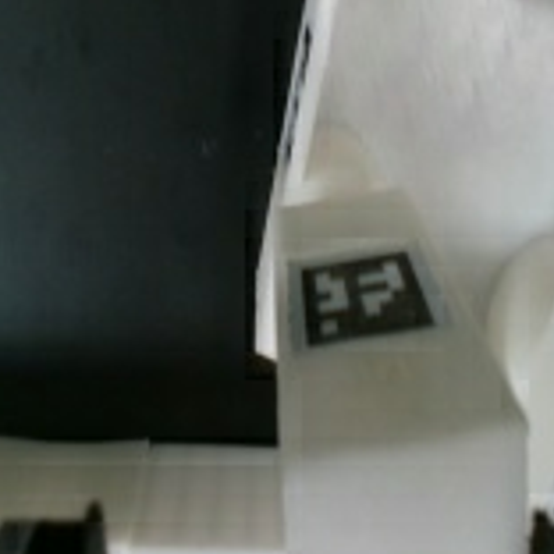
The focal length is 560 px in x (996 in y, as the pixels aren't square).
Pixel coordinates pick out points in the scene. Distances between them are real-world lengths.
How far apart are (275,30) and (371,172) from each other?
0.036m

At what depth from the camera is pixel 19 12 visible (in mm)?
154

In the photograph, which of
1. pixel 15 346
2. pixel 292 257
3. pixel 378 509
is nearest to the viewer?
pixel 378 509

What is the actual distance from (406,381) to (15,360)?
139mm

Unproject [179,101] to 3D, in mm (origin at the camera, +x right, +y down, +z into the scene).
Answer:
(-28, -28, 160)

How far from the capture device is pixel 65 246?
6.65 inches

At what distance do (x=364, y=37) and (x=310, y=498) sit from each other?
0.102 m

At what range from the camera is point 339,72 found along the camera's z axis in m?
0.159

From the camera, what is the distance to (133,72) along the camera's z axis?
0.519 ft

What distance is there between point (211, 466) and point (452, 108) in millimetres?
95

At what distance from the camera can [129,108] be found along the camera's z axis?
0.160 metres

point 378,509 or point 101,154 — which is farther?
point 101,154

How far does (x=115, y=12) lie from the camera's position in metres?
0.154

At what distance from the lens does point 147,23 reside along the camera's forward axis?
6.12 inches

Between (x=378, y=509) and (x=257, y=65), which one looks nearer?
(x=378, y=509)

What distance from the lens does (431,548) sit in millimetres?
76

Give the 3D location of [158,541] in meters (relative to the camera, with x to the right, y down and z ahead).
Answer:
(-0.033, 0.042, 0.158)

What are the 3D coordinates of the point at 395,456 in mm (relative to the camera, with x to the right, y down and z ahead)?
(15, 13, 73)

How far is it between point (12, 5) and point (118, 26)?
0.094ft

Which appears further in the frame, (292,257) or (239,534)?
(239,534)

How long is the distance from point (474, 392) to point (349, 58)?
0.092 m

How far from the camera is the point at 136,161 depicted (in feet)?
0.537

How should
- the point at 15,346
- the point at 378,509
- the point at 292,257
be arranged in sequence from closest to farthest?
the point at 378,509 < the point at 292,257 < the point at 15,346
